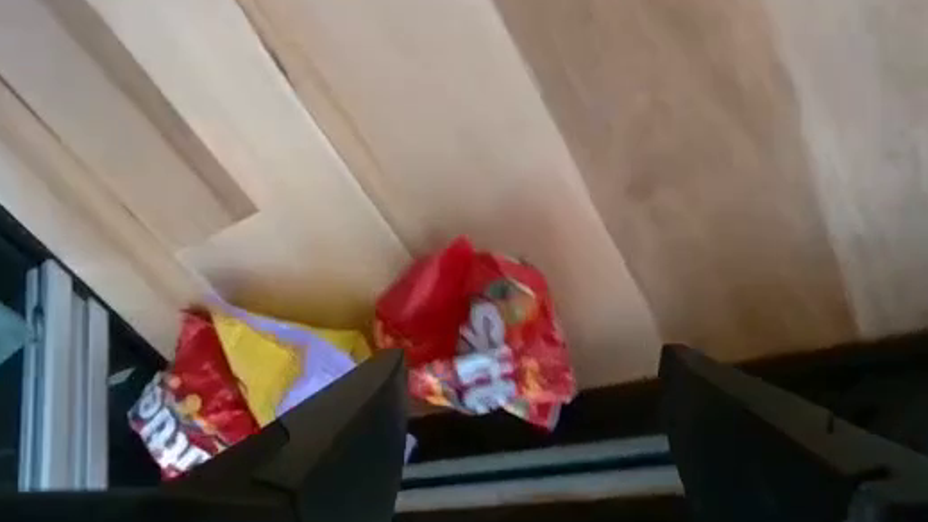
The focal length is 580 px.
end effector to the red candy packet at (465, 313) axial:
1.1 inches.
